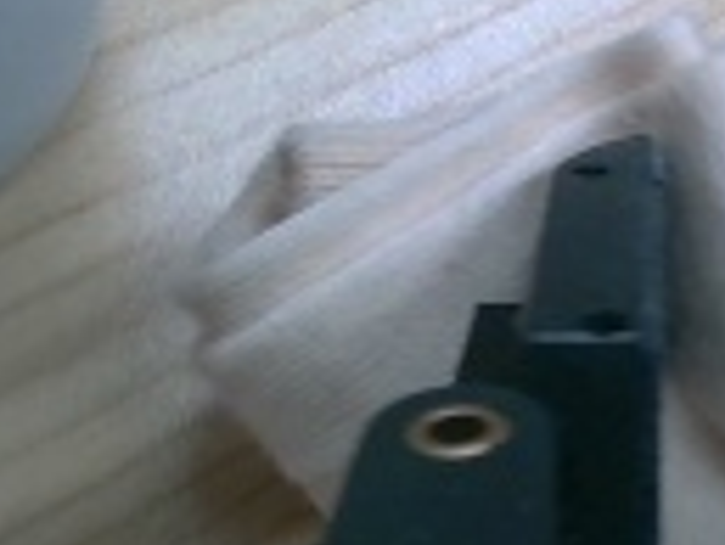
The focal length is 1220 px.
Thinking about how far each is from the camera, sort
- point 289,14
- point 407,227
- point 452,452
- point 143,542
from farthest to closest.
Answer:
point 289,14 → point 143,542 → point 407,227 → point 452,452

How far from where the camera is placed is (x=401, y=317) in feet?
0.319

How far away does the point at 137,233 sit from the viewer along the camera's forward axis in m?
0.134

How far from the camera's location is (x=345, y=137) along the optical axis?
11.9cm

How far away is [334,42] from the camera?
0.146 m

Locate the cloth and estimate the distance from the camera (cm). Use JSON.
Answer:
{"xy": [379, 266], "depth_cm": 9.7}

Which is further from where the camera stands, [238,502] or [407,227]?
[238,502]

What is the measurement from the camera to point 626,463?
74mm

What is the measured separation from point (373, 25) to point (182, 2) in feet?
0.071

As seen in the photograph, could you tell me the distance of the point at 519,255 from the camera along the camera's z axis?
0.320ft

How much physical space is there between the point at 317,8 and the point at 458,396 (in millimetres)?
85

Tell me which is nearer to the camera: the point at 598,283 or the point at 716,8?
the point at 598,283

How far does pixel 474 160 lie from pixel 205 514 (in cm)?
4.7

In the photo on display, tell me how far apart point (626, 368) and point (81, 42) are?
7.3 cm

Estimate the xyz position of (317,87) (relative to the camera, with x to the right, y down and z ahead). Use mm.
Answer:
(-5, -21, 143)

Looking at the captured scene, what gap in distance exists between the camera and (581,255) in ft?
0.269

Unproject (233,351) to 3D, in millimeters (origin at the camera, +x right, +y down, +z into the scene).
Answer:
(-9, 6, 97)

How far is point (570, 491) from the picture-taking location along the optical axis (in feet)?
0.245
